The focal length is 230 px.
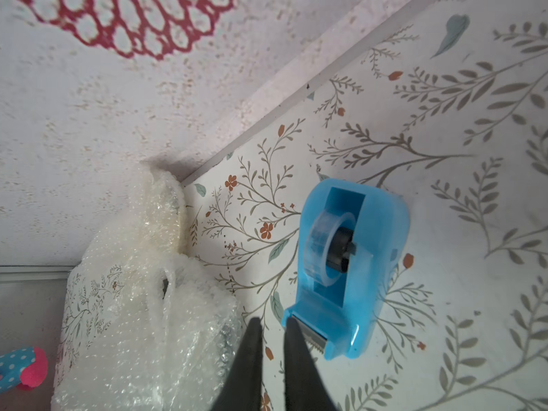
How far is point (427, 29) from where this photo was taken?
162mm

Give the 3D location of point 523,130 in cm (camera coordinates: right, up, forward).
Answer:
(13.5, 3.8, 12.4)

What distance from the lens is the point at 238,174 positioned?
0.26 metres

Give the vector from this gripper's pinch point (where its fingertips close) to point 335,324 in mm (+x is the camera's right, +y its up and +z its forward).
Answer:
(36, -16, 40)

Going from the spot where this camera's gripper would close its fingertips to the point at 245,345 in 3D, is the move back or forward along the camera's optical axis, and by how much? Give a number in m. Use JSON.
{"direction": "back", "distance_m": 0.018}

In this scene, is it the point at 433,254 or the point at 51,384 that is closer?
the point at 433,254

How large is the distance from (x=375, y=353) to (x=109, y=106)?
313 millimetres

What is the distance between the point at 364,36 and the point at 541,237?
0.18 m

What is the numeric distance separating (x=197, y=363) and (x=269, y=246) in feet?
0.35

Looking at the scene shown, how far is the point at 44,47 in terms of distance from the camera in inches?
7.09

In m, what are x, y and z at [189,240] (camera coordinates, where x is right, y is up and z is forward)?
(-0.107, -0.041, 0.293)

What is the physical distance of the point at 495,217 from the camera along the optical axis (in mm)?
125

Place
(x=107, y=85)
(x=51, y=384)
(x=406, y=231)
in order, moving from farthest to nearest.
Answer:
1. (x=51, y=384)
2. (x=107, y=85)
3. (x=406, y=231)

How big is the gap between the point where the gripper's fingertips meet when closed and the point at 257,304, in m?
0.12

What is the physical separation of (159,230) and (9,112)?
17.3 centimetres

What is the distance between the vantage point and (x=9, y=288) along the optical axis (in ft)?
1.81

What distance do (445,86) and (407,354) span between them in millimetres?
159

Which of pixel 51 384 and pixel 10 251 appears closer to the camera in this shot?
pixel 10 251

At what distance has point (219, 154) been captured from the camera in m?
0.30

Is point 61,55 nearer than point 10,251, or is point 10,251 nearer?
point 61,55

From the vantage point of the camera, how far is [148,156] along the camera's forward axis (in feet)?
1.03

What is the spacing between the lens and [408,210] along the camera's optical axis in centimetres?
15.0

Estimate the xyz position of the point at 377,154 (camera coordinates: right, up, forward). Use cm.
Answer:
(7.6, 3.5, 16.9)

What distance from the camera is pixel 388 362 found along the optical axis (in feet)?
0.47

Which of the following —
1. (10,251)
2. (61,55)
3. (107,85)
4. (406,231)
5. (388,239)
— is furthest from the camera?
(10,251)

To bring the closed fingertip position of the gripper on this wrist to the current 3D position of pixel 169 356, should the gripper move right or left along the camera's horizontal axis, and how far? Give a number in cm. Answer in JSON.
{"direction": "left", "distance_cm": 8.2}

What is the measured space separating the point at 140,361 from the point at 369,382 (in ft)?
0.60
